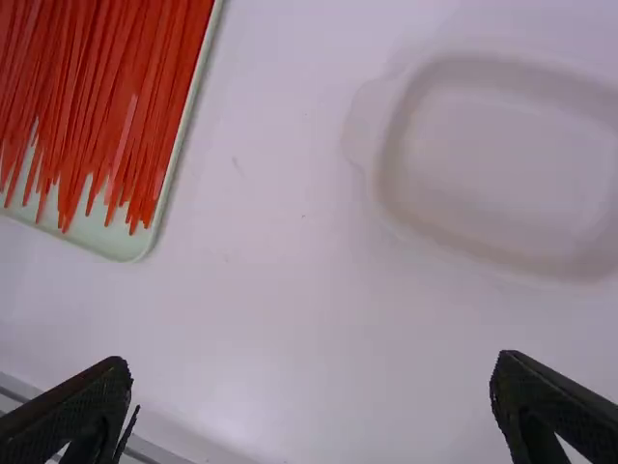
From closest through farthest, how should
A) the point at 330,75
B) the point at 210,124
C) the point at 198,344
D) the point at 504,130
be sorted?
1. the point at 504,130
2. the point at 330,75
3. the point at 210,124
4. the point at 198,344

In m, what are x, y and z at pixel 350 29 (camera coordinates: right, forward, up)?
(0.032, 0.299, 0.165)

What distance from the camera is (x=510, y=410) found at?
0.09m

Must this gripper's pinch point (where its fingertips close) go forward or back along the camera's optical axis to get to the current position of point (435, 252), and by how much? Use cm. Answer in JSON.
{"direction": "forward", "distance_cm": 18.4}

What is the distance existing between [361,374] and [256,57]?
0.924 ft

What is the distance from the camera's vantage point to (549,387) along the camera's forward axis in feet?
0.24

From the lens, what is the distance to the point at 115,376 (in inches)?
3.47

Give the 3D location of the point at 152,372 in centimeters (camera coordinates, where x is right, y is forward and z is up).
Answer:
(-15.1, 35.9, -13.0)

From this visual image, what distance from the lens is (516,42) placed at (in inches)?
11.00

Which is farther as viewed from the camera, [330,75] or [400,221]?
[330,75]

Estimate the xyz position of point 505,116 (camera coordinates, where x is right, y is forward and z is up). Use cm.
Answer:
(14.7, 28.3, 9.0)

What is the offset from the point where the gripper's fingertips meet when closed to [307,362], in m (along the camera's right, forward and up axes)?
(-0.003, 0.236, -0.076)

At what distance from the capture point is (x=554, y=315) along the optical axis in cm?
29.0

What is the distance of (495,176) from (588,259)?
8.9 centimetres

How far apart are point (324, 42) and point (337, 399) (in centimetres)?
30.0

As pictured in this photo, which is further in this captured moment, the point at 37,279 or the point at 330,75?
the point at 37,279

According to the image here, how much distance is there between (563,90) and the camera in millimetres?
262

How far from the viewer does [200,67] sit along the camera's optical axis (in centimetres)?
31.7

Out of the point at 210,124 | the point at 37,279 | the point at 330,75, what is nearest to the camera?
the point at 330,75

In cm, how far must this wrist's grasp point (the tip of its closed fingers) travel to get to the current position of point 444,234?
23.1

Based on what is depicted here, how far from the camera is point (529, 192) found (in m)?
0.28

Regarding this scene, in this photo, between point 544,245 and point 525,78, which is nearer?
point 525,78

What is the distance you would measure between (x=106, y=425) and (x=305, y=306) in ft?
0.81

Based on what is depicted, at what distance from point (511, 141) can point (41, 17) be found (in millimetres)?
418

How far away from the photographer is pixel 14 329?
382 mm

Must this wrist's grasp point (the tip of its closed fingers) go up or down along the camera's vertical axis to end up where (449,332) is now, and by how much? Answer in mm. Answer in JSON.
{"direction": "down", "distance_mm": 43}

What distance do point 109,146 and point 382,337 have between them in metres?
0.29
